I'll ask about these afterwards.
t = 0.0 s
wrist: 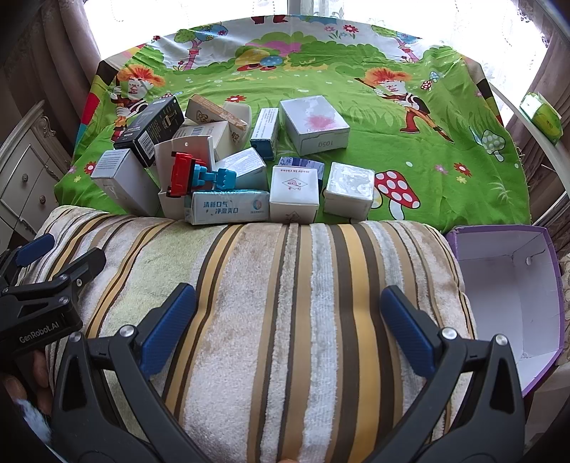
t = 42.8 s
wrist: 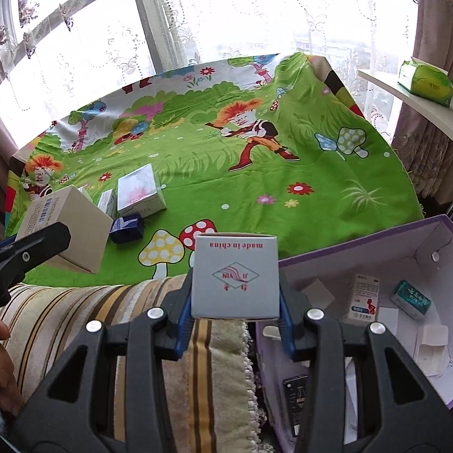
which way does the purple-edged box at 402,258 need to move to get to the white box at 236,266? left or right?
left
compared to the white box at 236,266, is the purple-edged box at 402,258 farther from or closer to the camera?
farther
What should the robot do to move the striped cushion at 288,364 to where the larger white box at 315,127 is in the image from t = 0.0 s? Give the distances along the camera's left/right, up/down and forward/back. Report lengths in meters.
0.032 m right, 0.167 m up and 0.161 m forward
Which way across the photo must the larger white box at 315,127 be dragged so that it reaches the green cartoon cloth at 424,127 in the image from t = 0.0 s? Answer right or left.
right
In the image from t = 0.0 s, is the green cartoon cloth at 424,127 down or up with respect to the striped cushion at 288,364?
up
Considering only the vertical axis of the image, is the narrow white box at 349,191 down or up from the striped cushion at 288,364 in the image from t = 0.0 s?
up
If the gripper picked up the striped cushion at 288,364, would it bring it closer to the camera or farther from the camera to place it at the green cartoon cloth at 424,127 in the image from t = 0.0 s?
farther
